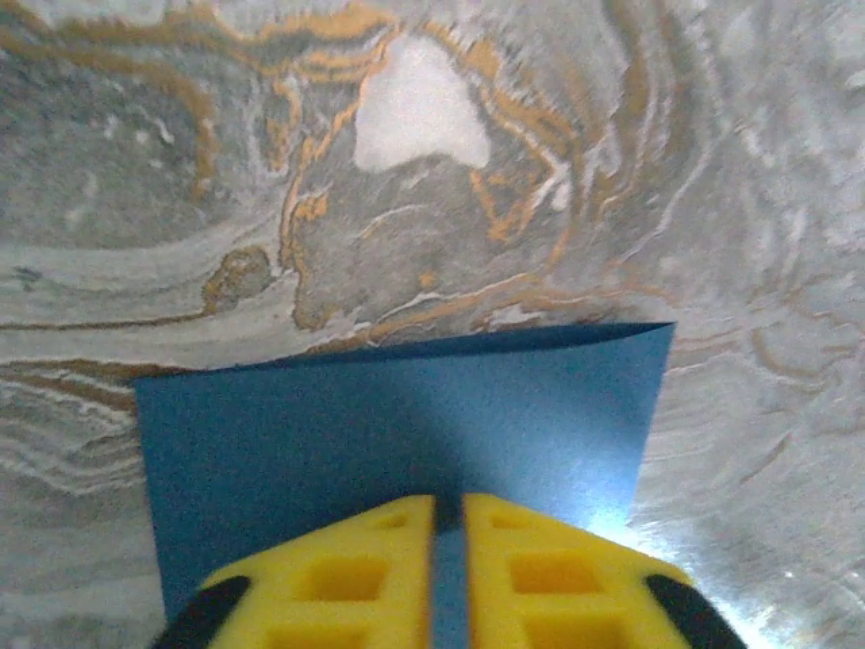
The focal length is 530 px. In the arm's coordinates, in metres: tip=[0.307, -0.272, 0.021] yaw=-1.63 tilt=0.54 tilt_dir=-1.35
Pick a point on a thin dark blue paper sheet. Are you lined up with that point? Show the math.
Thin dark blue paper sheet: at (262, 453)
Where the gripper would land: (430, 506)
Gap right in the picture ≈ -0.028 m
Gap up in the picture ≈ 0.020 m
Picture right, in the arm's axes = (cos(yaw), sin(yaw)) = (cos(-1.63), sin(-1.63)) = (-0.059, -0.998)
Picture up, in the arm's axes = (-sin(yaw), cos(yaw)) = (0.998, -0.059)
Move = gap right · picture right + gap up · picture up = -0.028 · (-0.059, -0.998) + 0.020 · (0.998, -0.059) = (0.022, 0.027) m
Target = tip + move = (0.307, -0.272) + (0.022, 0.027) = (0.329, -0.245) m
Length of the move = √(0.022² + 0.027²) = 0.035 m
Lined up (within 0.02 m)? 0.035 ≥ 0.02, so no
